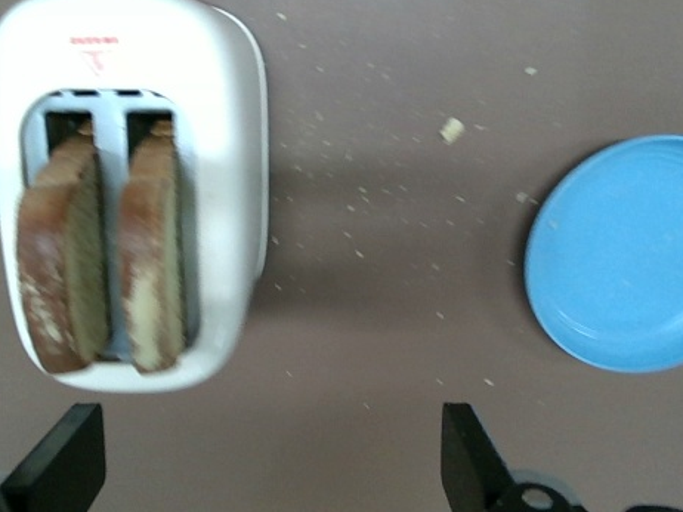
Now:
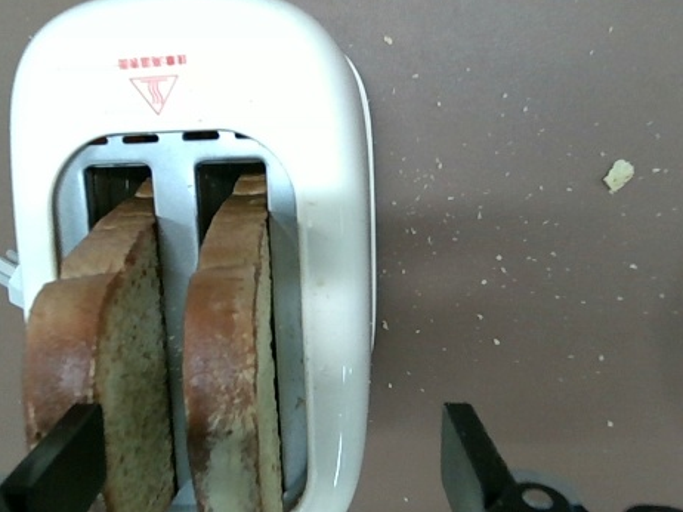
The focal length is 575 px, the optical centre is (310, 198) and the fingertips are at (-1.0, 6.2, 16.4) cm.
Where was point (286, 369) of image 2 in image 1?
[187, 254]
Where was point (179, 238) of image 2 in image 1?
[112, 163]
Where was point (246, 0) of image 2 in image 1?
[162, 1]
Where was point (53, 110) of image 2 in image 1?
[22, 69]
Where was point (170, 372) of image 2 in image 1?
[106, 255]
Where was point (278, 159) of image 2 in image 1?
[183, 114]
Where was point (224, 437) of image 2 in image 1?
[143, 280]
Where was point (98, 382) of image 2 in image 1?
[63, 250]
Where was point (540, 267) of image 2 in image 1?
[393, 198]
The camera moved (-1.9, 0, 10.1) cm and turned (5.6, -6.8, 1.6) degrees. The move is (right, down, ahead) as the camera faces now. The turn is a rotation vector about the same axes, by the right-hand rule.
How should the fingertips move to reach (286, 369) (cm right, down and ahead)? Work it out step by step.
In image 1: (187, 254)
Lens distortion: small
With the camera's turn undone = (187, 254) rotated by (-5.6, 6.8, -1.6) degrees = (258, 312)
Shift in y = 312 - 369 = -57 px
Pixels from centre = 312 - 198 = 114 px
Depth = (focal length × move down - pixels from centre × move ahead) / shift = (575 × 0 - 114 × 10.1) / (-57) = (0 - 1151.4) / (-57) = -1151.4 / (-57) = 20.2 cm
Right of the camera = (x - centre x) × depth / focal length = (286 - 310) × 20.2 / 575 = -0.8 cm
Down from the camera = (y - centre y) × depth / focal length = (369 - 198) × 20.2 / 575 = 6.0 cm
Offset = (right, down, depth) - fingertips = (-0.8, 6.0, 20.2) - (-1.0, 6.2, 16.4) = (0.2, -0.2, 3.8) cm
Between the fingers? no
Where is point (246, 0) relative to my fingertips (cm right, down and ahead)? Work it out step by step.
In image 1: (162, 1)
Lens distortion: small
With the camera's turn undone = (162, 1) rotated by (-5.6, 6.8, -1.6) degrees = (232, 69)
Shift in y = 69 - 0 = 69 px
Pixels from centre = 69 - 198 = -129 px
Depth = (focal length × move down - pixels from centre × move ahead) / shift = (575 × 0 - (-129) × 10.1) / 69 = (0 - (-1302.9)) / 69 = 1302.9 / 69 = 18.9 cm
Right of the camera = (x - centre x) × depth / focal length = (246 - 310) × 18.9 / 575 = -2.1 cm
Down from the camera = (y - centre y) × depth / focal length = (0 - 198) × 18.9 / 575 = -6.5 cm
Offset = (right, down, depth) - fingertips = (-2.1, -6.5, 18.9) - (-1.0, 6.2, 16.4) = (-1.1, -12.7, 2.5) cm
Between the fingers? no
